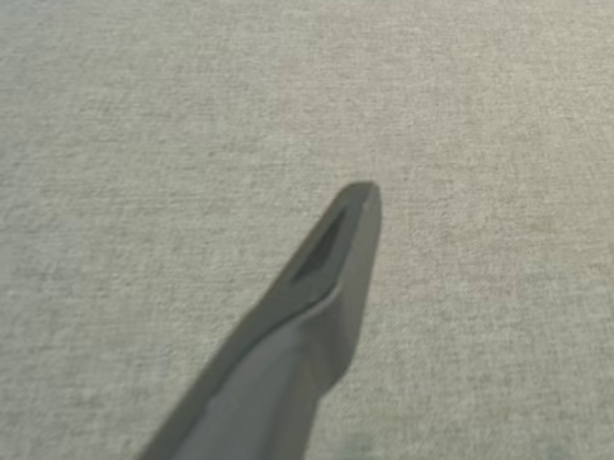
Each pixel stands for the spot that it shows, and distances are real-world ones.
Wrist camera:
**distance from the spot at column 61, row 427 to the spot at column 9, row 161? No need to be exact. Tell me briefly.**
Close to 4 inches.

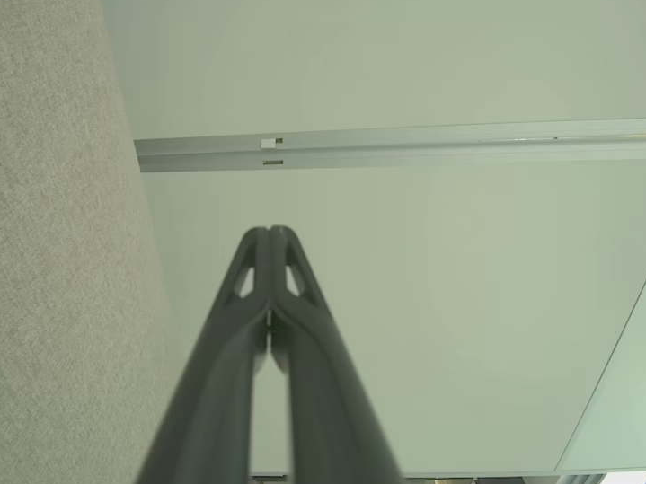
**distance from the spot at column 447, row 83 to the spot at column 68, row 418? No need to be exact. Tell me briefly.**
Close to 25 inches.

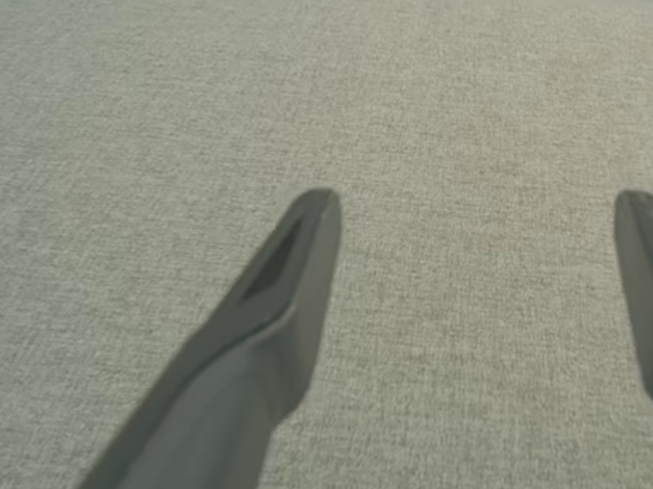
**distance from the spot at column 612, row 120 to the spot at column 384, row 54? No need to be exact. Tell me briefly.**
Close to 4 inches.

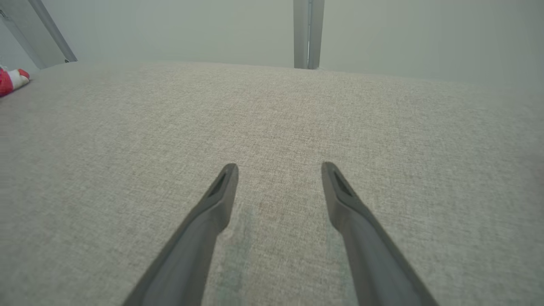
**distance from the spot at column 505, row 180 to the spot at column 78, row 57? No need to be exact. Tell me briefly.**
Close to 50 inches.

